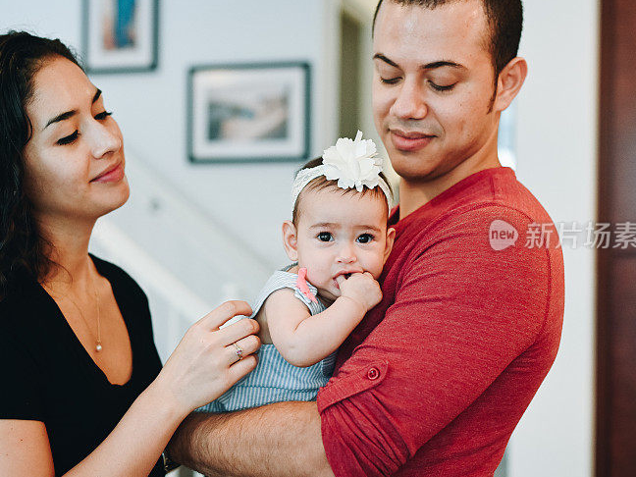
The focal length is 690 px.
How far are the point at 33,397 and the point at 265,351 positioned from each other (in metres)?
0.42

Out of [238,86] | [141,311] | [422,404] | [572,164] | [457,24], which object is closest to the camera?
[422,404]

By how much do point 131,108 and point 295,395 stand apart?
3379 millimetres

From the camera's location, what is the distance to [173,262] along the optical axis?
427 cm

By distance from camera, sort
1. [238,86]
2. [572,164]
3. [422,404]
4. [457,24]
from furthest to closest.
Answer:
[238,86], [572,164], [457,24], [422,404]

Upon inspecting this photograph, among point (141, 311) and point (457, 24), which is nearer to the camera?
point (457, 24)

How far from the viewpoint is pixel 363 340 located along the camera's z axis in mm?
1256

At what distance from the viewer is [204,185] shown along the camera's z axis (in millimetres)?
4252

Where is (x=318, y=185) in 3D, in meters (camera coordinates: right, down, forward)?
(0.00, -0.10, 1.32)

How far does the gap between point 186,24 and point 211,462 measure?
3503mm

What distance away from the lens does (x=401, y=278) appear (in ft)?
4.05

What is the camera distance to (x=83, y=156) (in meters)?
1.41

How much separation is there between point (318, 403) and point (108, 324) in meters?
0.69

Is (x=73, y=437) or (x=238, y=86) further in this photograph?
(x=238, y=86)

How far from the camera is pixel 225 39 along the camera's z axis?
417 centimetres

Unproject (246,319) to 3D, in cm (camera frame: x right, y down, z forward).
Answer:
(-14, 16, 133)

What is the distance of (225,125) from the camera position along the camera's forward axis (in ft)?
13.7

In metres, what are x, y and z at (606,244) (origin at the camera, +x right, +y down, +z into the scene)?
(1.14, 0.03, 2.74)

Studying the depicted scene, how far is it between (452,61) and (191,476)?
3.16 metres

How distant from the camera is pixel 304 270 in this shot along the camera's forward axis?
1.31 meters

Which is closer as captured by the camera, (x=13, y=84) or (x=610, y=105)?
(x=13, y=84)

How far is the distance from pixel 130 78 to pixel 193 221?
992 mm

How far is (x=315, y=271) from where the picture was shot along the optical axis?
131 centimetres
